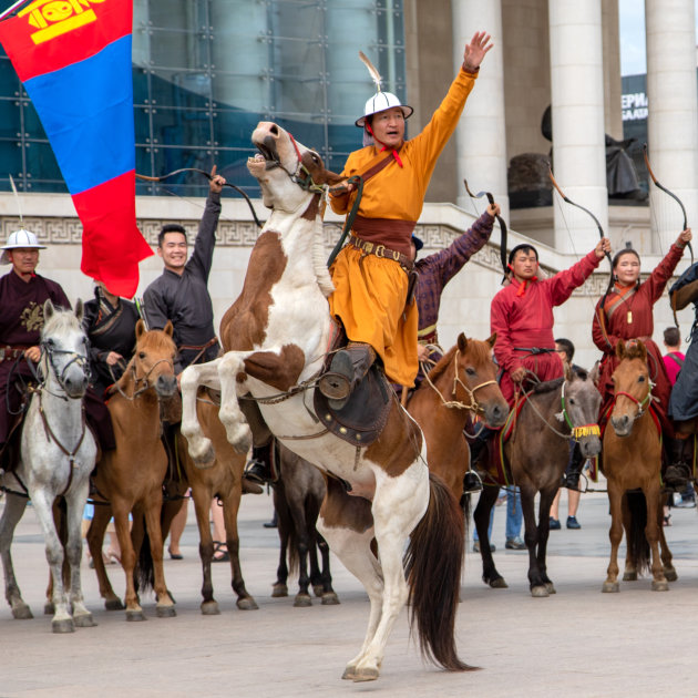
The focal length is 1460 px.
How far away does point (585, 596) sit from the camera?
1202cm

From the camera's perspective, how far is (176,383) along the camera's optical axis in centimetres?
1123

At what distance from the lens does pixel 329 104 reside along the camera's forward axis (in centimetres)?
3122

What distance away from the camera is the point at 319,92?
31156 millimetres

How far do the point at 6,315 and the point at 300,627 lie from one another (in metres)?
3.47

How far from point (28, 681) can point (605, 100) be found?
3772cm

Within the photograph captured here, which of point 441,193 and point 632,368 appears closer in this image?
point 632,368

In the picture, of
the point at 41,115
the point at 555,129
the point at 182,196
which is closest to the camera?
the point at 41,115

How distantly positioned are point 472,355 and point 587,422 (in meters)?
1.35

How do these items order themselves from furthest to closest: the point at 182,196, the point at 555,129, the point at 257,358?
1. the point at 555,129
2. the point at 182,196
3. the point at 257,358

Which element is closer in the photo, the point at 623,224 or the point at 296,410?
the point at 296,410

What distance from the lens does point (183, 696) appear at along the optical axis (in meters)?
7.84

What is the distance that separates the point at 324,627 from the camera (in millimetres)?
10719

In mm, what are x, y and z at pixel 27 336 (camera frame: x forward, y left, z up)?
(11797, 2601, 103)

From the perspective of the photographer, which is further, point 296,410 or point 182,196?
point 182,196

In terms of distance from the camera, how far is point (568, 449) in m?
12.9

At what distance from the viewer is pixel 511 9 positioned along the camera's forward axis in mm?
43125

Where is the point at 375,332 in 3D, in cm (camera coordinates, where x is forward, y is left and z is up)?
(849, -15, 9)

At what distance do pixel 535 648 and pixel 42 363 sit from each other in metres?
4.35

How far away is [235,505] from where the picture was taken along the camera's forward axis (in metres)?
12.2

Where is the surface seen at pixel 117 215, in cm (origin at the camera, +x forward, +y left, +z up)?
(1109, 175, 101)

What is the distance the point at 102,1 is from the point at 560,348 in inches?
375

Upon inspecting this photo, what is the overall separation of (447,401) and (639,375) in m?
1.82
